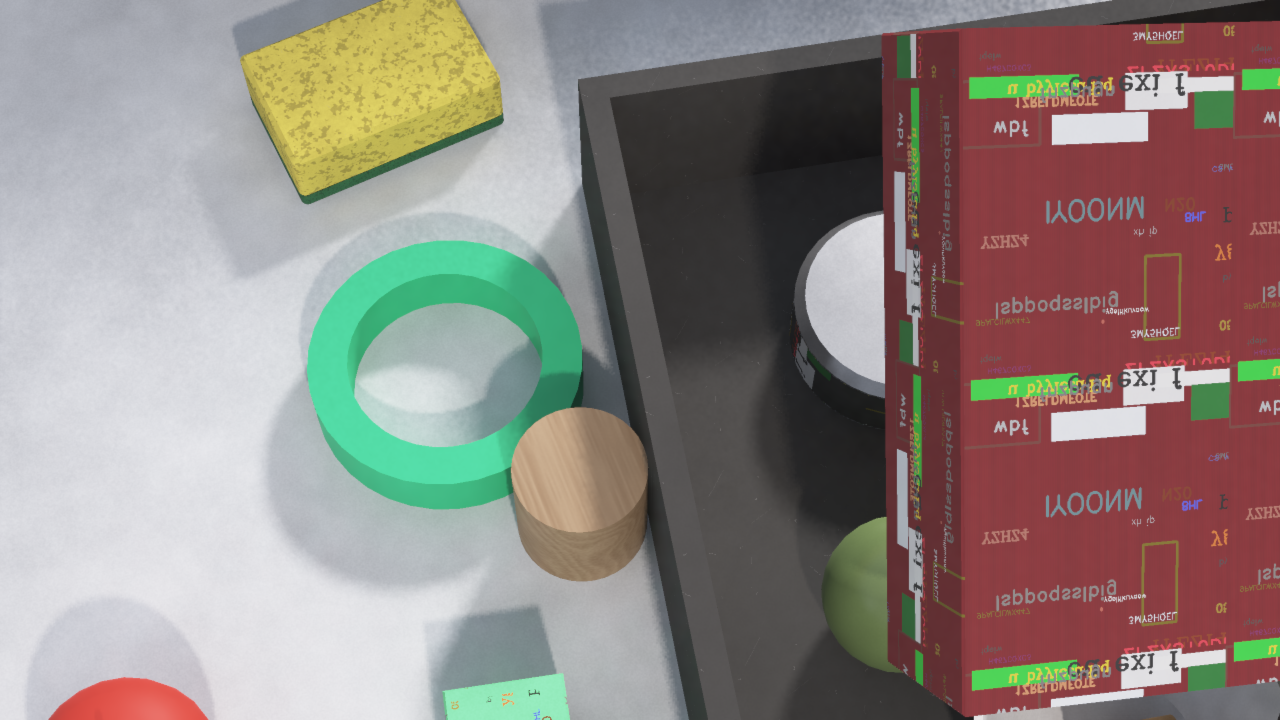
Tell me how far into the scene the sponge seen at (372, 92) sits, measured from the camera. Answer in a sentence. The sponge seen at (372, 92) sits about 0.847 meters away.
What distance is the cylinder seen at (580, 493) from the camera at? Answer in a sentence. The depth is 0.748 meters.
How far is the spot at pixel (1109, 702) from where the picture was taken? Answer in a sentence. The depth is 0.755 meters.
How much distance separates the camera from the spot at pixel (386, 439)? Tell me briefly. 0.785 meters.
The spot at pixel (936, 486) is how far from the camera? Answer in a sentence. It's 0.613 meters away.
